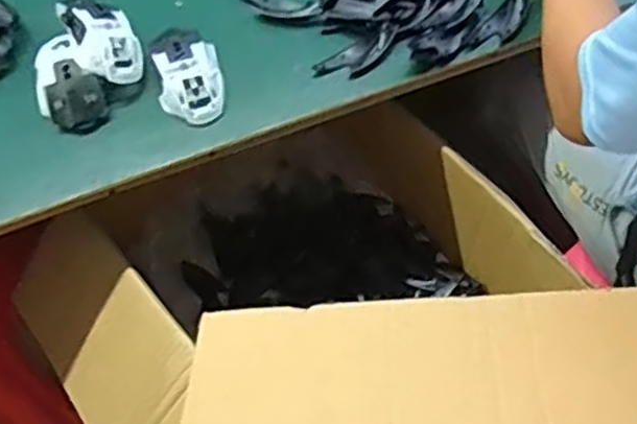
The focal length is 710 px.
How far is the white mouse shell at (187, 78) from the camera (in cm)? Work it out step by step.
Endpoints: (189, 30), (190, 126)
Real size ~ 10.0 cm
Size in pixels = sqrt((190 - 189)**2 + (126 - 30)**2) = 96 px
Depth = focal length * real size / size in pixels = 710 * 10.0 / 96 = 74.0 cm
